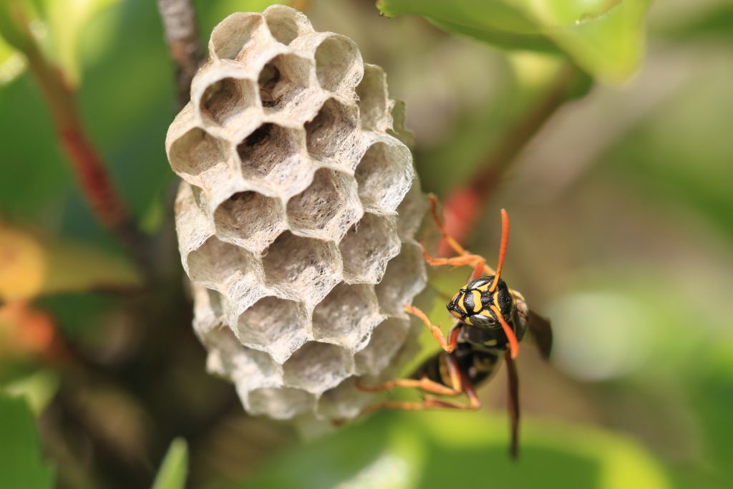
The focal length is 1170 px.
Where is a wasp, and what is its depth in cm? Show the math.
Position in the image: (472, 335)
Edge pixels: (453, 407), (506, 212)
Size in the image = sqrt((506 - 453)**2 + (407 - 212)**2) = 202 px
Physical size ~ 1.5 cm
Distance from the camera = focal length * physical size / size in the image = 1170 * 1.5 / 202 = 8.7 cm
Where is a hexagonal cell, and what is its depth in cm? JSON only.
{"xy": [302, 267], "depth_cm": 7.8}
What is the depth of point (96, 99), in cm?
9.9
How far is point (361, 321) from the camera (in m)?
0.079
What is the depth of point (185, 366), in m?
0.106
